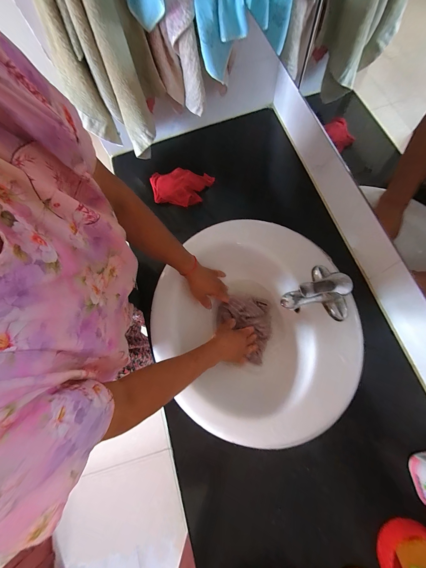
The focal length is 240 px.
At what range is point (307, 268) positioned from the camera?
554 mm

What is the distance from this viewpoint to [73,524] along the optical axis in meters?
1.147

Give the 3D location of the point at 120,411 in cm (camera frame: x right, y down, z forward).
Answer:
(-13.8, 18.9, 35.2)

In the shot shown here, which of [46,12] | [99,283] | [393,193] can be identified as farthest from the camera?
[393,193]

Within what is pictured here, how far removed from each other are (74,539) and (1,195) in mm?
1652

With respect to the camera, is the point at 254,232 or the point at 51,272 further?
the point at 254,232

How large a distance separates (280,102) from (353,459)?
0.880 m

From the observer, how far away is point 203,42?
47.1 centimetres

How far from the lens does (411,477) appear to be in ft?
1.363

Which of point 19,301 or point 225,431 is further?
point 225,431

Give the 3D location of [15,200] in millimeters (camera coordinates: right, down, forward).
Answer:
(-171, -73, 205)

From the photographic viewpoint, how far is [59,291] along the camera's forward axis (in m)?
0.247

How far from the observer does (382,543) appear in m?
0.399

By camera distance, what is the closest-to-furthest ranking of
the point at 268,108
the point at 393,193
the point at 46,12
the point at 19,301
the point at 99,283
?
the point at 19,301, the point at 99,283, the point at 46,12, the point at 393,193, the point at 268,108

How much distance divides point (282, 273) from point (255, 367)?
251 millimetres

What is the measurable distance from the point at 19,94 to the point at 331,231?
0.896m

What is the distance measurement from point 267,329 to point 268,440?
0.250 metres

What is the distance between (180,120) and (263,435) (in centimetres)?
80.4

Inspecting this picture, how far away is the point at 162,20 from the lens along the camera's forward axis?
439 millimetres

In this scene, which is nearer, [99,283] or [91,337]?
[91,337]

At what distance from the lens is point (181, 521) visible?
1159 millimetres

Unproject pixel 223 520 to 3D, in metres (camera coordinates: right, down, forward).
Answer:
(0.021, 0.444, 0.446)

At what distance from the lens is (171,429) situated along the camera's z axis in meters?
0.486
